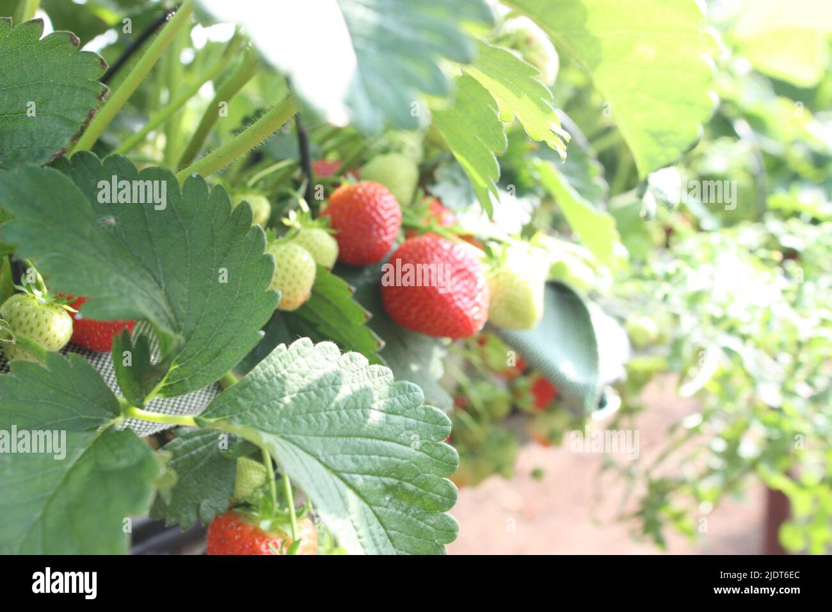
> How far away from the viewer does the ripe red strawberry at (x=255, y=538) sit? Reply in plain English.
I'd estimate 38.1 cm.
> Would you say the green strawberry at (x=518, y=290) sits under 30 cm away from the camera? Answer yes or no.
no
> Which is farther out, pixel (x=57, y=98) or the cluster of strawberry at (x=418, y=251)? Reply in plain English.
My answer is the cluster of strawberry at (x=418, y=251).
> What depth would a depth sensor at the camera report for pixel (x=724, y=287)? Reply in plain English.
I'd say 52.8 cm.
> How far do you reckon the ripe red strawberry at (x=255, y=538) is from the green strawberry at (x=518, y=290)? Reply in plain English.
Somewhere around 14.1 cm.
